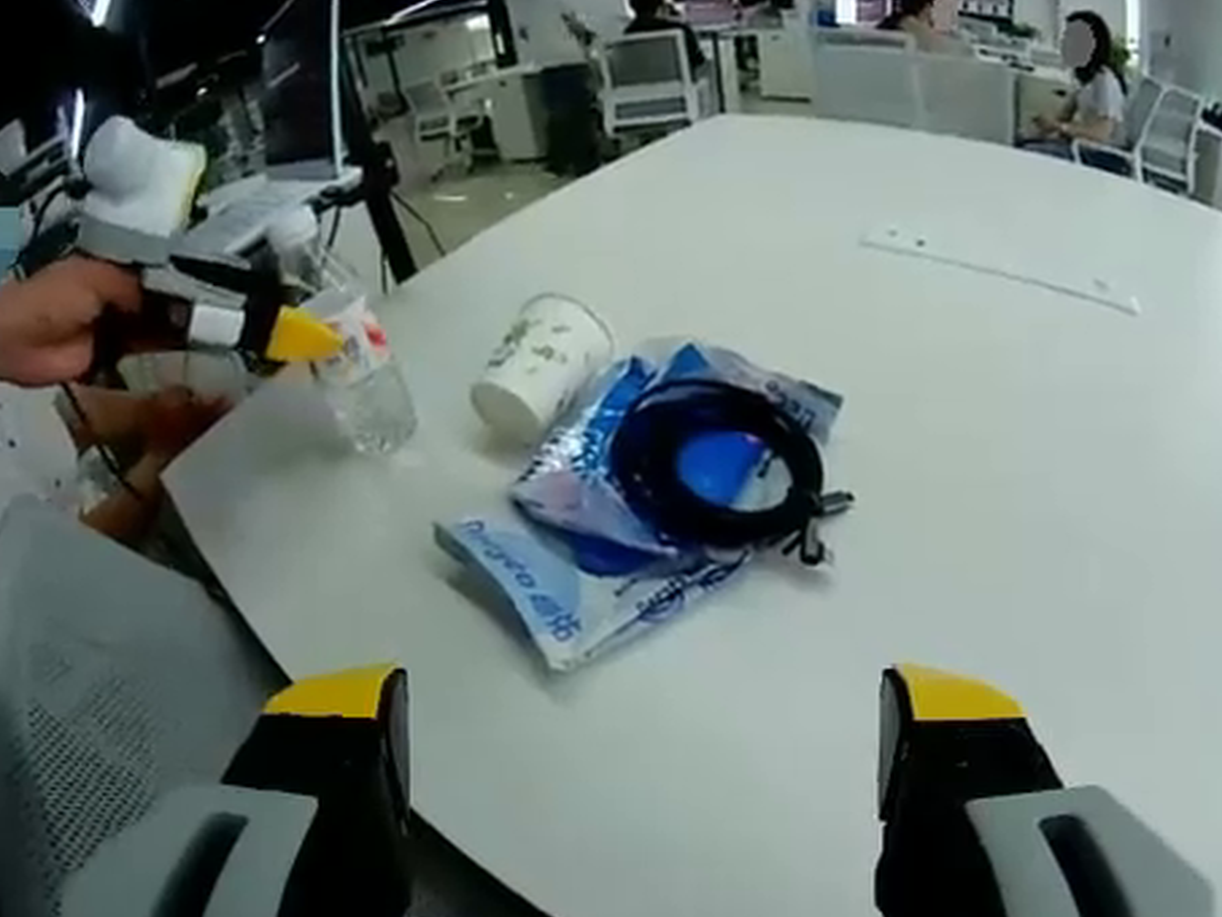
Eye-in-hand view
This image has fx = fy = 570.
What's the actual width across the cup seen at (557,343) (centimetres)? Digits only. 5.4
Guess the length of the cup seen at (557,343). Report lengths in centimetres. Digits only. 9.6
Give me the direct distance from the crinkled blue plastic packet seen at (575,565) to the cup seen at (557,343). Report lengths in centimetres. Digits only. 13.9
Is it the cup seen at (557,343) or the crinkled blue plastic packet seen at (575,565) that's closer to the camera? crinkled blue plastic packet
